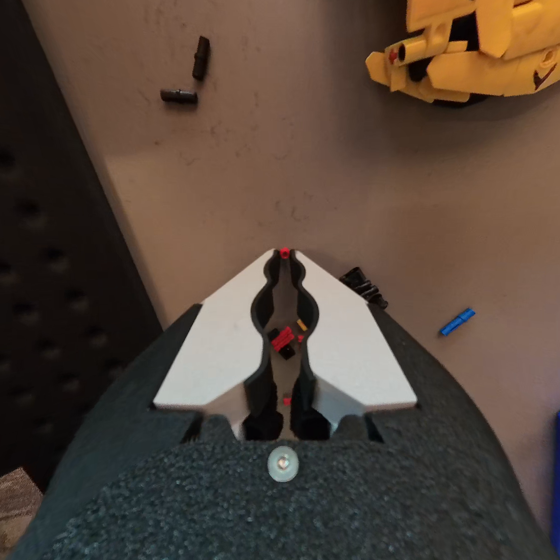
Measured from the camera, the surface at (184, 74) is 12.9 cm away.
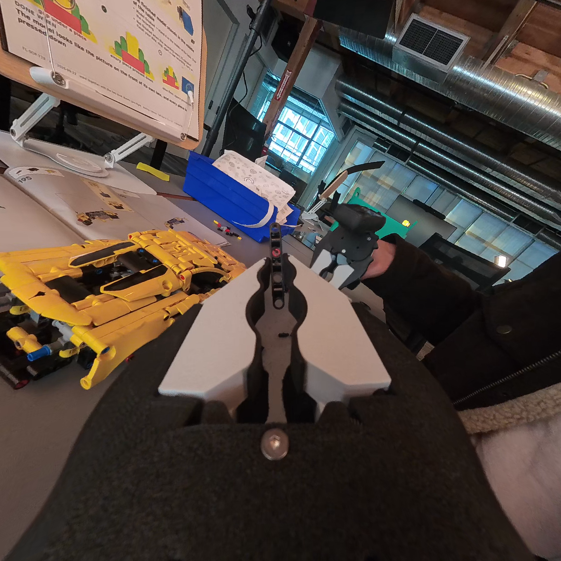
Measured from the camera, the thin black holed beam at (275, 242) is 14.4 cm away.
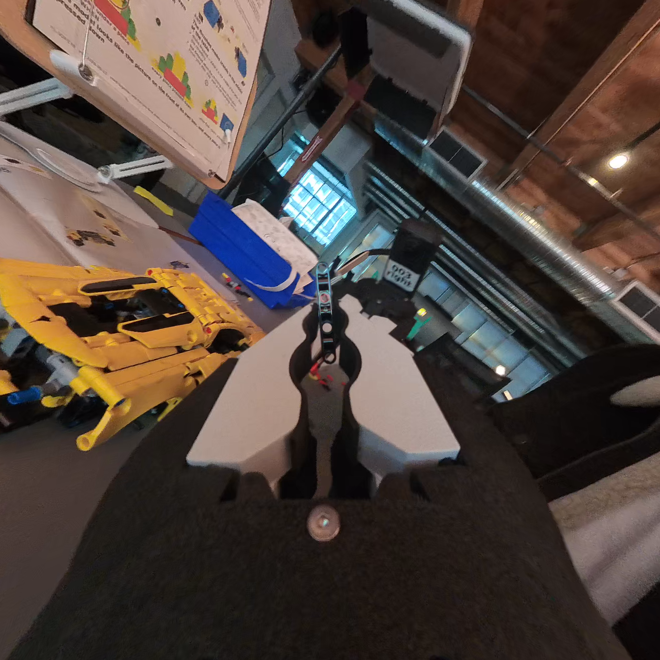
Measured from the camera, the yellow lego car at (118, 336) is 15.4 cm away.
